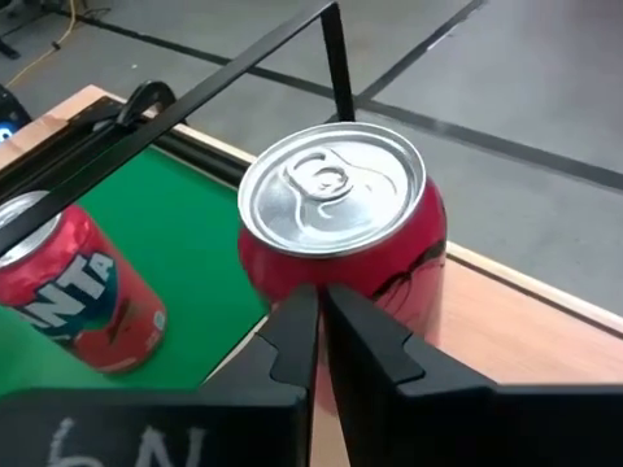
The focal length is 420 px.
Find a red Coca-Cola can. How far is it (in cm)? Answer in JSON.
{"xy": [339, 201], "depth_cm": 11.7}
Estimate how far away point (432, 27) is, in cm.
212.3
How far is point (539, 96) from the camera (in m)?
1.60
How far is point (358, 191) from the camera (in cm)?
11.8
